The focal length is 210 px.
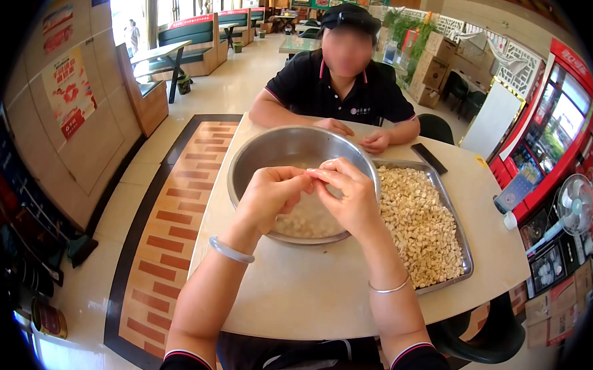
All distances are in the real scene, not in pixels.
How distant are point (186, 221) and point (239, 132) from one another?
2.802 ft

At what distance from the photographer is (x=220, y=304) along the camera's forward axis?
25.1 cm

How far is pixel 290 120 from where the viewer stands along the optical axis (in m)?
0.597

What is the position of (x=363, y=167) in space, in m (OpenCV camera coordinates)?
(0.146, -0.038, 0.430)

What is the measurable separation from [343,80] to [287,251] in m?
0.575

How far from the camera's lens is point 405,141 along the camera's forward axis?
2.097ft

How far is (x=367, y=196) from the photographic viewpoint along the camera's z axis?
0.250m

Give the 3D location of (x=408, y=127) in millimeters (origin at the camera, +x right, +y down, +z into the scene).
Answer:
(397, -208, 629)

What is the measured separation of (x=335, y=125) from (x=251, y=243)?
1.361ft

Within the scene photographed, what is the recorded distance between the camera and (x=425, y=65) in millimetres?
2241

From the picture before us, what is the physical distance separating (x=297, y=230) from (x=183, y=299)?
247 millimetres

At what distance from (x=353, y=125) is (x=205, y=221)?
0.538 m

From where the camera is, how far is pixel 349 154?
43.3 cm

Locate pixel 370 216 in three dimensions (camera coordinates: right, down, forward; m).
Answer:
(0.097, 0.042, 0.255)

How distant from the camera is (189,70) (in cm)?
224.5

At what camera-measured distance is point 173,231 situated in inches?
43.33

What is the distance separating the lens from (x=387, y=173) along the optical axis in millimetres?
516
